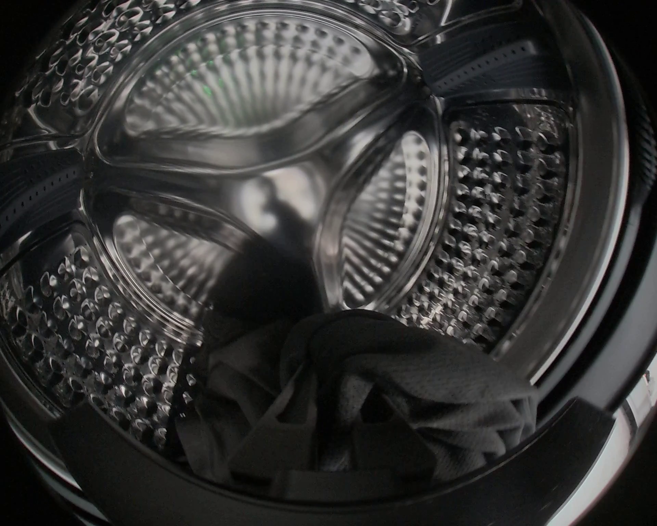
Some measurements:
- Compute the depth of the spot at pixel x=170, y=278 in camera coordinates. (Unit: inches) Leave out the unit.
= 7.3
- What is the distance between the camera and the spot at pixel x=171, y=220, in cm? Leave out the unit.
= 14.5
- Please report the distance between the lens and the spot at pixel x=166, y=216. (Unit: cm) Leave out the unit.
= 14.2
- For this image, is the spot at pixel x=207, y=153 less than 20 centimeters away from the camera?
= Yes
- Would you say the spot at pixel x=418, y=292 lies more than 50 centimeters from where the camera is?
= No
